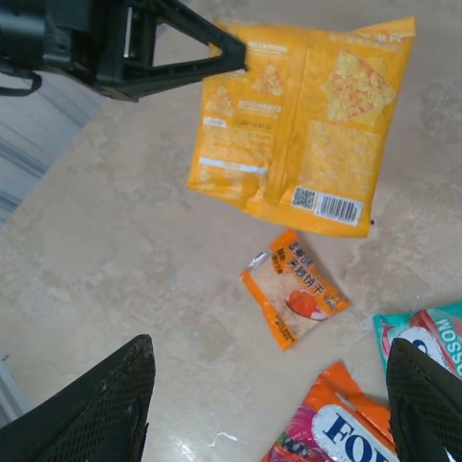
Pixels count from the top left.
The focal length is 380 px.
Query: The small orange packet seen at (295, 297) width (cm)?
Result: 6.7
